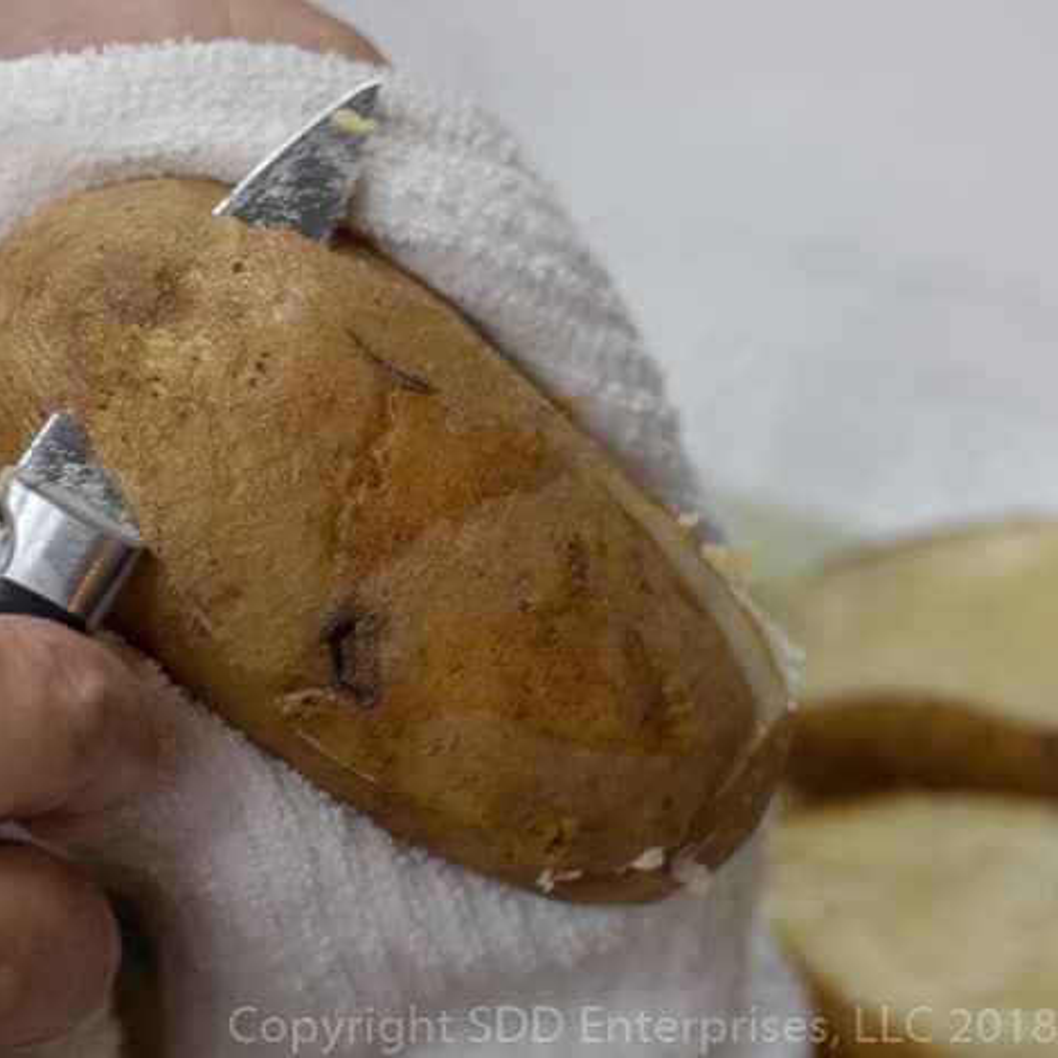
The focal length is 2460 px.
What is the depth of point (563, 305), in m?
0.41
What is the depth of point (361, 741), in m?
0.36
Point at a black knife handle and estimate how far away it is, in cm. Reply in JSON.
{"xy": [23, 604], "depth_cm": 34.2}
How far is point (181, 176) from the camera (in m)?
0.40
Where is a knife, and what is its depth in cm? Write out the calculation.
Location: (61, 460)
Edges: (7, 613), (368, 82)
Size in pixels = √((368 - 7)² + (613 - 82)²) = 642 px
Physical size ≈ 9.3 cm
Depth = focal length · physical size / size in pixels = 2460 · 9.3 / 642 = 35.6 cm
